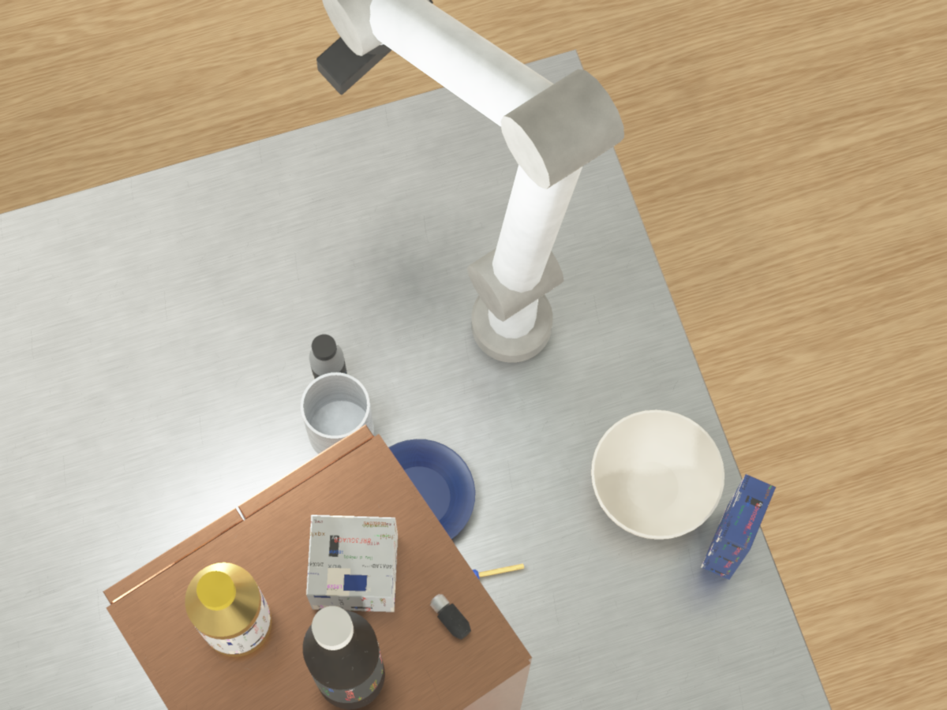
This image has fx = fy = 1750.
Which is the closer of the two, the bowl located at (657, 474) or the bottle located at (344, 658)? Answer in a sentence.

Between the bowl located at (657, 474) and the bottle located at (344, 658), the one more in the foreground is the bottle.

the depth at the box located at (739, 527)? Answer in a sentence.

The range from the camera to the box located at (739, 527) is 2.02m.

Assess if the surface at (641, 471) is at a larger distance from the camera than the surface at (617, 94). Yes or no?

no

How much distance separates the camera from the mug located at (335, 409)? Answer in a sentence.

The estimated depth of the mug located at (335, 409) from the camera is 2.23m.

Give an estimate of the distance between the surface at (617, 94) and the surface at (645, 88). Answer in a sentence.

The segment joining the surface at (617, 94) and the surface at (645, 88) has a length of 0.06m.

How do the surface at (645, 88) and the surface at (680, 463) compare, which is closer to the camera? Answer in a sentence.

Weighing the surface at (645, 88) against the surface at (680, 463) for camera distance, the nearer is the surface at (680, 463).

